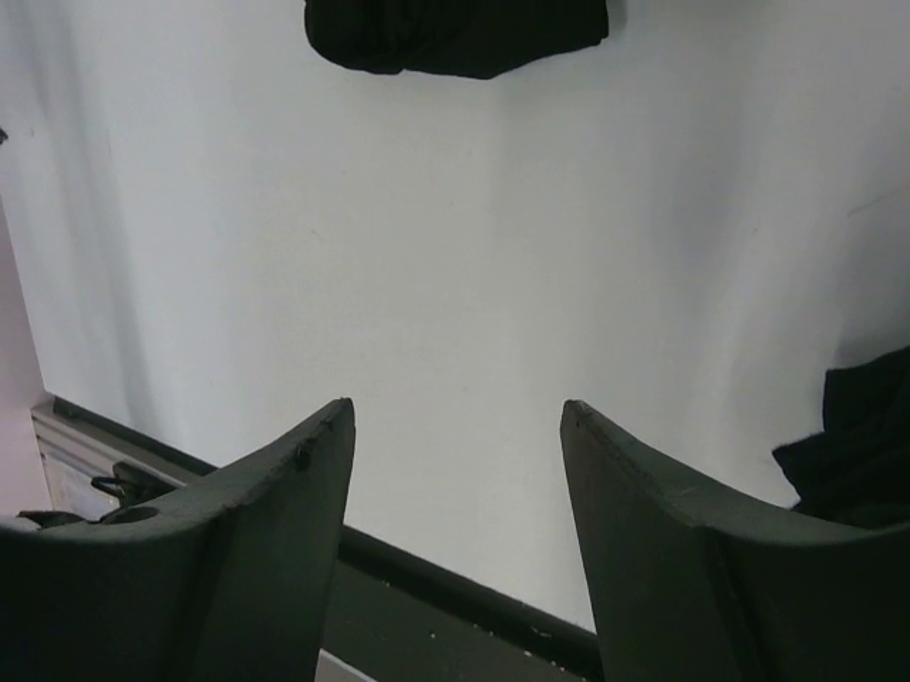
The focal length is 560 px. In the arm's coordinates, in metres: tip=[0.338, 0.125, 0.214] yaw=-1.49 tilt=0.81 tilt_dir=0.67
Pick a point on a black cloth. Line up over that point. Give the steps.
Black cloth: at (472, 39)
Spot straight below the gripper: (636, 300)
Gap right in the picture ≈ -0.083 m
Gap up in the picture ≈ 0.139 m
Picture right, in the arm's axes = (cos(yaw), sin(yaw)) = (cos(-1.49), sin(-1.49)) = (0.081, -0.997)
Picture up, in the arm's axes = (-sin(yaw), cos(yaw)) = (0.997, 0.081)
Move = gap right × picture right + gap up × picture up = -0.083 × (0.081, -0.997) + 0.139 × (0.997, 0.081) = (0.132, 0.094) m
Goal = tip + move = (0.338, 0.125) + (0.132, 0.094) = (0.470, 0.219) m
Length of the move = √(0.132² + 0.094²) = 0.162 m
Lined up before the move (within 0.02 m)? 0.162 ≥ 0.02, so no
